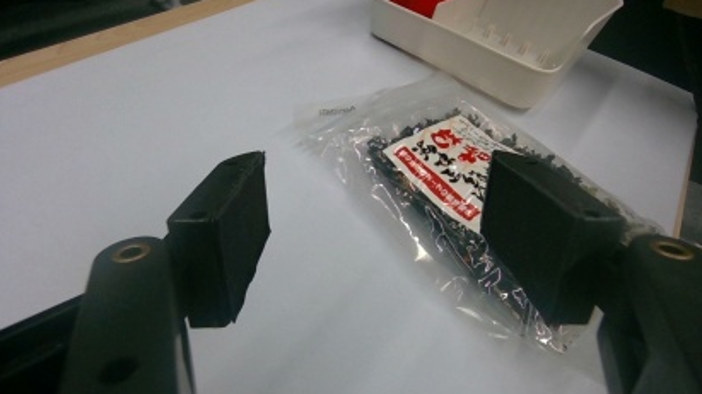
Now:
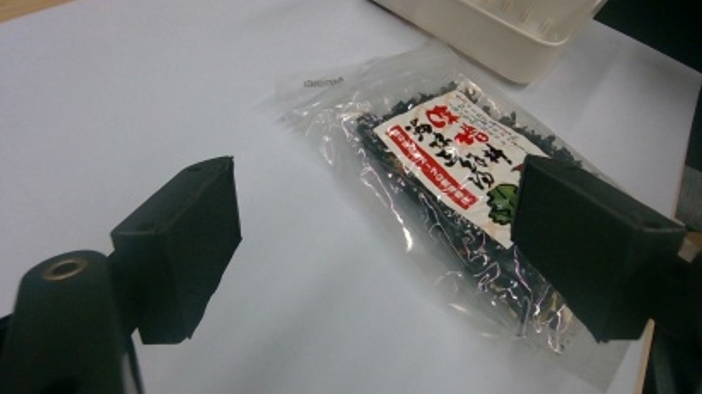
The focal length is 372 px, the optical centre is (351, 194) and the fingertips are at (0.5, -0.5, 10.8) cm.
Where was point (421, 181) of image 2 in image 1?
[427, 196]
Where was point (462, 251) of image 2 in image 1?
[466, 258]
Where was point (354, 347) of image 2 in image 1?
[368, 346]
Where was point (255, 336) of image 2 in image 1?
[278, 337]
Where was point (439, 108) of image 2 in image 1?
[444, 131]
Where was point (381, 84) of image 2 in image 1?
[390, 111]
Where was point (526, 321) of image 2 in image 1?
[529, 322]
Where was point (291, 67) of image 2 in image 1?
[307, 97]
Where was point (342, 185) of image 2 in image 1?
[355, 200]
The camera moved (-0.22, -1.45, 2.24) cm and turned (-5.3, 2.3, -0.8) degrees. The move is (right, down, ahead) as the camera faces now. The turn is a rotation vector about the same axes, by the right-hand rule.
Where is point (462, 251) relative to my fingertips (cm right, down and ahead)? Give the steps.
Same point in image 1: (466, 258)
Lens distortion: small
Corrected for the turn = (466, 258) rotated by (5.3, -2.3, 0.8) degrees = (448, 224)
Disparity in y = 224 - 251 = -27 px
Pixels from centre = 224 - 194 = 30 px
Depth = (focal length × move down - pixels from centre × move ahead) / disparity = (372 × (-1.45) - 30 × 2.24) / (-27) = (-539.4 - 67.2) / (-27) = -606.6 / (-27) = 22.5 cm
Right of the camera = (x - centre x) × depth / focal length = (462 - 351) × 22.5 / 372 = 6.7 cm
Down from the camera = (y - centre y) × depth / focal length = (251 - 194) × 22.5 / 372 = 3.4 cm
From the fingertips = (right, down, depth) - fingertips = (6.7, 3.4, 22.5) - (0.5, -0.5, 10.8) = (6.2, 3.9, 11.7) cm
Between the fingers? no
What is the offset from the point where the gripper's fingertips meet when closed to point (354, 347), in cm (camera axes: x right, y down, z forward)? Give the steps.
Same point in image 1: (368, 346)
Lens distortion: small
Corrected for the turn = (368, 346) rotated by (5.3, -2.3, 0.8) degrees = (351, 307)
Disparity in y = 307 - 347 = -40 px
Pixels from centre = 307 - 194 = 113 px
Depth = (focal length × move down - pixels from centre × move ahead) / disparity = (372 × (-1.45) - 113 × 2.24) / (-40) = (-539.4 - 253.12) / (-40) = -792.52 / (-40) = 19.8 cm
Right of the camera = (x - centre x) × depth / focal length = (354 - 351) × 19.8 / 372 = 0.2 cm
Down from the camera = (y - centre y) × depth / focal length = (347 - 194) × 19.8 / 372 = 8.1 cm
From the fingertips = (right, down, depth) - fingertips = (0.2, 8.1, 19.8) - (0.5, -0.5, 10.8) = (-0.3, 8.6, 9.0) cm
Between the fingers? no
